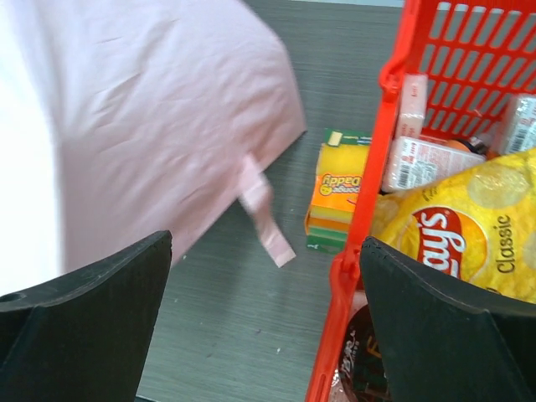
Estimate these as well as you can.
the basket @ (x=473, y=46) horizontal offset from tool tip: 21.9 centimeters right
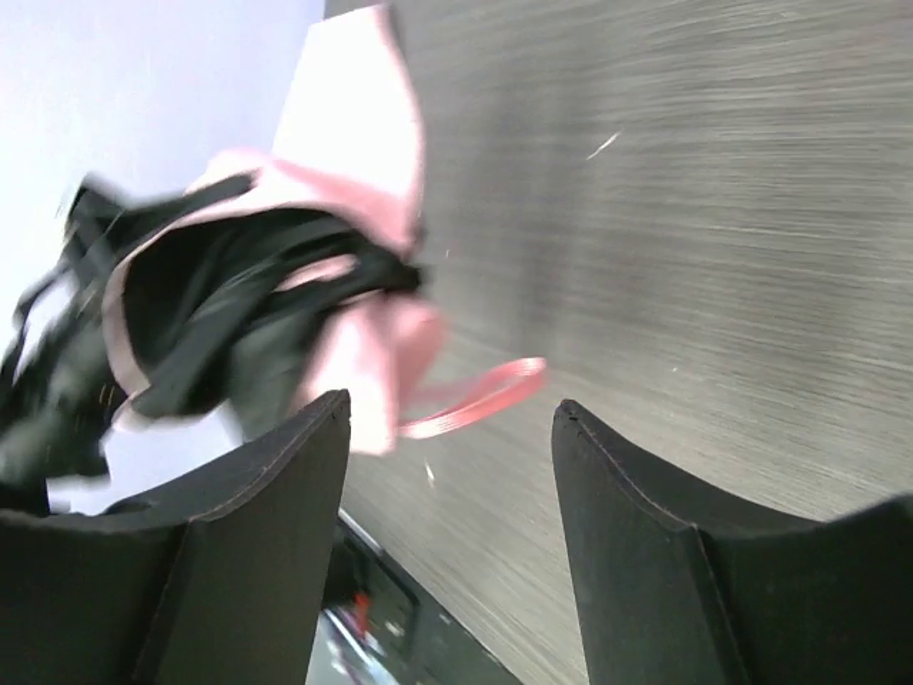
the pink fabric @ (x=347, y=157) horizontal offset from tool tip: 4.9 centimeters left
